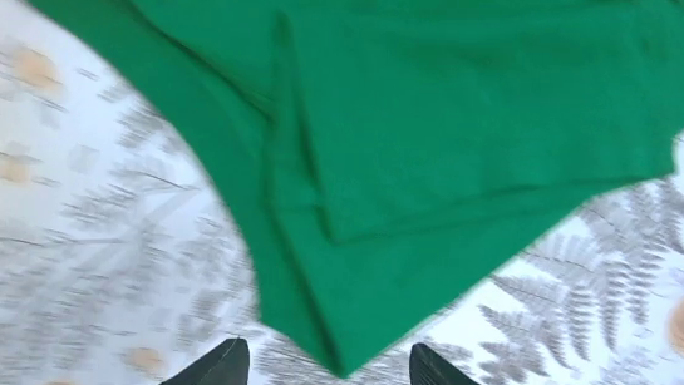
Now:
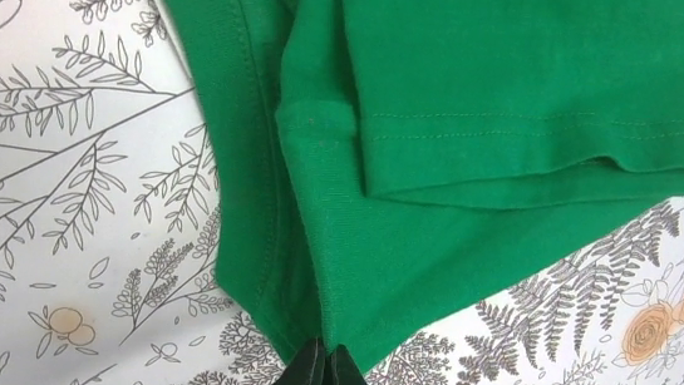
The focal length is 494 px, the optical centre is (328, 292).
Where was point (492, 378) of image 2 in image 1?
[521, 380]
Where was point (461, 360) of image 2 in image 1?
[481, 365]
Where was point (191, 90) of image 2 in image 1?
[210, 184]
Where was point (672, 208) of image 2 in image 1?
[681, 194]
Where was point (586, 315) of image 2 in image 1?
[612, 312]
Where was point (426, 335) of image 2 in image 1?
[437, 344]
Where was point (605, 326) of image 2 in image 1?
[640, 321]
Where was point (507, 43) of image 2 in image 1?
[447, 94]
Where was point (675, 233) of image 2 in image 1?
out of view
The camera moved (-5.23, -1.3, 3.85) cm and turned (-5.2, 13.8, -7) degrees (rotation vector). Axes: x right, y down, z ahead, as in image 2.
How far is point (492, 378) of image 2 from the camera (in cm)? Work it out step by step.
Match in image 1: (521, 380)
Lens distortion: small
Corrected for the turn = (521, 380) rotated by (5.2, -13.8, 7) degrees = (384, 345)
Disparity in x = 384 - 492 = -108 px
Pixels from centre = 384 - 328 = 56 px
Depth = (focal length * move right - pixels from centre * move ahead) / disparity = (494 * (-5.23) - 56 * 3.85) / (-108) = (-2583.62 - 215.6) / (-108) = -2799.22 / (-108) = 25.9 cm
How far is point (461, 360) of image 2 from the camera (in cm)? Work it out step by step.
Match in image 1: (481, 365)
Lens distortion: small
Corrected for the turn = (481, 365) rotated by (5.2, -13.8, 7) degrees = (350, 328)
Disparity in x = 350 - 461 = -111 px
Pixels from centre = 350 - 328 = 22 px
Depth = (focal length * move right - pixels from centre * move ahead) / disparity = (494 * (-5.23) - 22 * 3.85) / (-111) = (-2583.62 - 84.7) / (-111) = -2668.32 / (-111) = 24.0 cm
